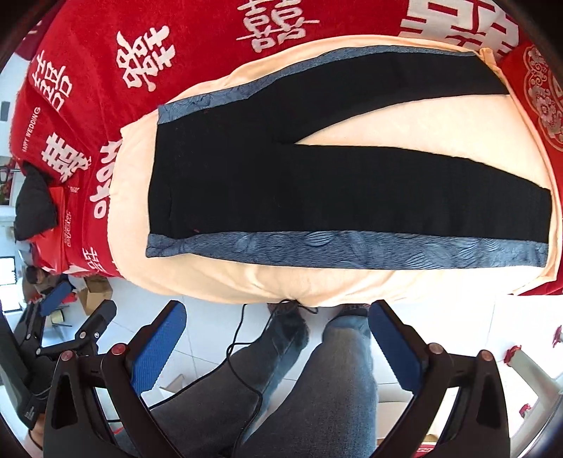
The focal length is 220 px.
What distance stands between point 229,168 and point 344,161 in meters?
0.194

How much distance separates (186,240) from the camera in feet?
1.240

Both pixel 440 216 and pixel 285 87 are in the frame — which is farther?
pixel 285 87

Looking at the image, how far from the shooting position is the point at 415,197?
0.831 ft

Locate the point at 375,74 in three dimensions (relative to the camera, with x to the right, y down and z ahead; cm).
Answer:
(17.6, -29.1, 27.1)

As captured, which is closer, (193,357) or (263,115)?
(263,115)

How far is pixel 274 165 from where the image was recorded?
0.329m

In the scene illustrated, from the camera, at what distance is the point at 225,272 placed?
399mm

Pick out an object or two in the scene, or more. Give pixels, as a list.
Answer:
- black cable (228, 353)

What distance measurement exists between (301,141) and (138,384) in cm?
35.5

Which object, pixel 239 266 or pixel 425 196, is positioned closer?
pixel 425 196

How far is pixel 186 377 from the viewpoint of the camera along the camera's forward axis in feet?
3.372

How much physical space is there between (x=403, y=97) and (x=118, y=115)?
2.473 feet

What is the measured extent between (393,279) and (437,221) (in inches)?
4.39

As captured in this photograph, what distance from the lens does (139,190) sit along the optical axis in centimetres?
46.0

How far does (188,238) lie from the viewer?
1.247 ft

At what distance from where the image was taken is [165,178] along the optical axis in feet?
1.339

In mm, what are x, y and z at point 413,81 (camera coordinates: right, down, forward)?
(243, -277, 244)
